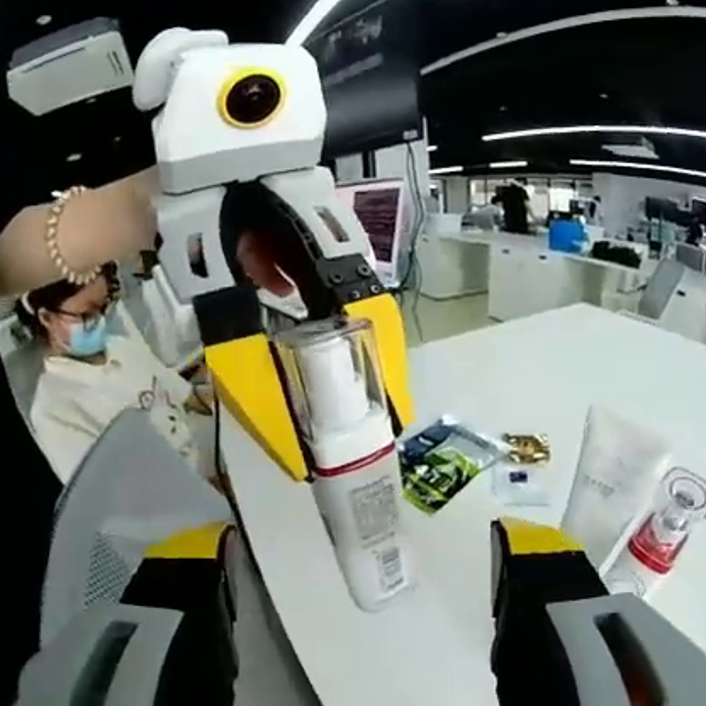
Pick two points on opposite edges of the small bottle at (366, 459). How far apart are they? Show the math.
Physical size ≈ 2.7 cm
Endpoints: (315, 473), (395, 452)
Size in the image = sqrt((395 - 315)^2 + (473 - 452)^2) = 83 px
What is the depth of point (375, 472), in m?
0.113
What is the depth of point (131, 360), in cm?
71.7
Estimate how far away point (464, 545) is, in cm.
31.3
